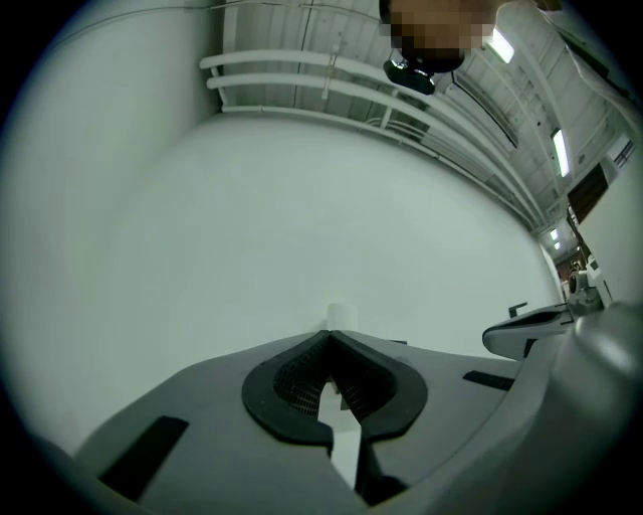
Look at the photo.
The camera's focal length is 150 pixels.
What's the depth to the spot at 332,152? about 792 millimetres
How far is the spot at 236,173 from the spot at 404,239? about 795 millimetres
Which one is farther, camera-wise: the spot at 236,173 or the spot at 446,162? the spot at 446,162
Give the depth of the spot at 416,328 relative to the camera. about 449 millimetres
Next, the distance between the spot at 332,152 and the spot at 188,298. about 966 millimetres
depth of the spot at 404,239 about 604 millimetres
Is the spot at 188,298 or the spot at 453,171 the nearer one? the spot at 188,298
